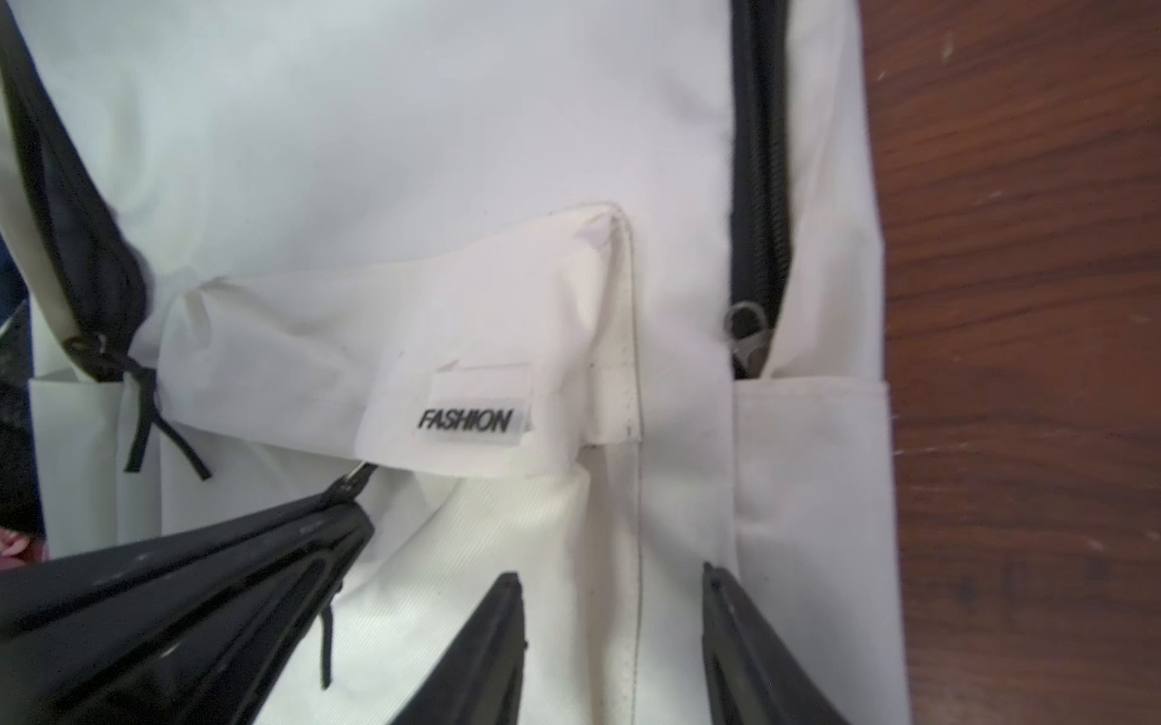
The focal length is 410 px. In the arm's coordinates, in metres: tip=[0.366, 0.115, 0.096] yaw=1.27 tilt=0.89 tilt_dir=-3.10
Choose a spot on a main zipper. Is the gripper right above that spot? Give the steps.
Main zipper: at (756, 219)
Going straight down, the gripper lands at: (635, 569)
Offset right in the picture ~ 0.048 m
Offset up in the picture ~ 0.085 m
Picture right, in the arm's axes = (cos(yaw), sin(yaw)) = (cos(1.27), sin(1.27)) = (0.296, 0.955)
Picture up, in the arm's axes = (-sin(yaw), cos(yaw)) = (-0.955, 0.296)
Move = offset right * picture right + offset up * picture up = 0.048 * (0.296, 0.955) + 0.085 * (-0.955, 0.296) = (-0.067, 0.071) m
Goal = tip + move = (0.366, 0.115) + (-0.067, 0.071) = (0.299, 0.186) m
Distance to move = sqrt((-0.067)**2 + 0.071**2) = 0.098 m
Lined up (within 0.02 m)? 0.098 >= 0.02, so no
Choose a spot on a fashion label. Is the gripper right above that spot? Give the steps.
Fashion label: at (478, 414)
Going straight down, the gripper lands at: (635, 569)
Offset right in the picture ~ -0.039 m
Offset up in the picture ~ 0.044 m
Picture right, in the arm's axes = (cos(yaw), sin(yaw)) = (cos(1.27), sin(1.27)) = (0.296, 0.955)
Picture up, in the arm's axes = (-sin(yaw), cos(yaw)) = (-0.955, 0.296)
Move = offset right * picture right + offset up * picture up = -0.039 * (0.296, 0.955) + 0.044 * (-0.955, 0.296) = (-0.054, -0.024) m
Goal = tip + move = (0.366, 0.115) + (-0.054, -0.024) = (0.312, 0.091) m
Distance to move = sqrt((-0.054)**2 + (-0.024)**2) = 0.059 m
Lined up (within 0.02 m)? 0.059 >= 0.02, so no
